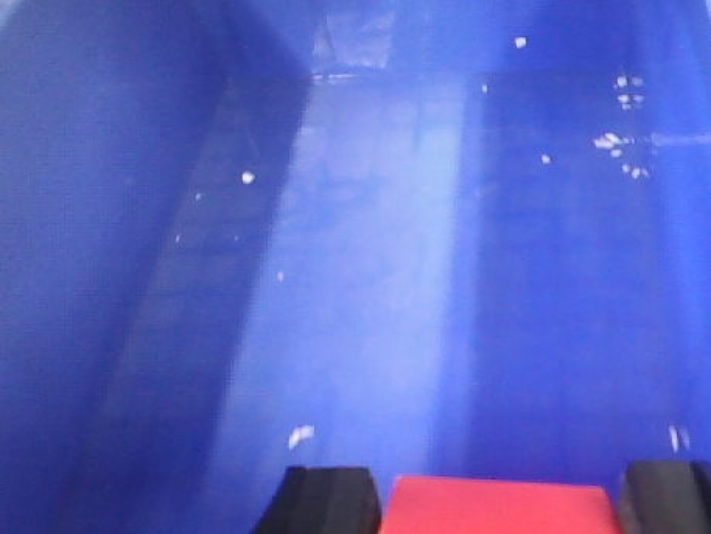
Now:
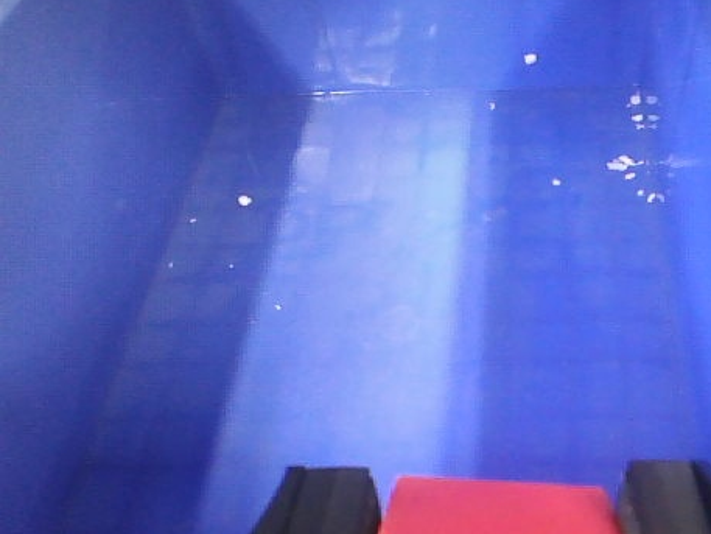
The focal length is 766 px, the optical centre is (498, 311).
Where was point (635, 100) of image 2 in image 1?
[621, 81]
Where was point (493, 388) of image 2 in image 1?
[485, 351]
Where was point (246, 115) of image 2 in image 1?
[248, 98]
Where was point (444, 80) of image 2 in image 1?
[438, 63]
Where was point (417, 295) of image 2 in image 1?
[413, 265]
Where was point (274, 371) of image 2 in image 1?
[277, 337]
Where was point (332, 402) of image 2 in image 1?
[332, 365]
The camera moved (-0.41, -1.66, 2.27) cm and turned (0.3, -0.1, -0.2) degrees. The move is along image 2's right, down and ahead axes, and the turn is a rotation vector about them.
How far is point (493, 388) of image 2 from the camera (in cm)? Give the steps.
In image 1: (485, 351)
Lens distortion: small
Without the rotation = (485, 351) rotated by (-0.3, 0.1, 0.2) degrees = (486, 355)
Disparity in y = 355 - 388 = -33 px
Pixels from centre = 355 - 311 = 44 px
Depth = (focal length * move down - pixels from centre * move ahead) / disparity = (766 * (-1.66) - 44 * 2.27) / (-33) = (-1271.56 - 99.88) / (-33) = -1371.44 / (-33) = 41.6 cm
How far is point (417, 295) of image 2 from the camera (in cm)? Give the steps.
In image 1: (413, 265)
Lens distortion: small
Without the rotation = (413, 265) rotated by (-0.3, 0.1, 0.2) degrees = (415, 269)
Disparity in y = 269 - 295 = -26 px
Pixels from centre = 269 - 311 = -42 px
Depth = (focal length * move down - pixels from centre * move ahead) / disparity = (766 * (-1.66) - (-42) * 2.27) / (-26) = (-1271.56 - (-95.34)) / (-26) = -1176.22 / (-26) = 45.2 cm
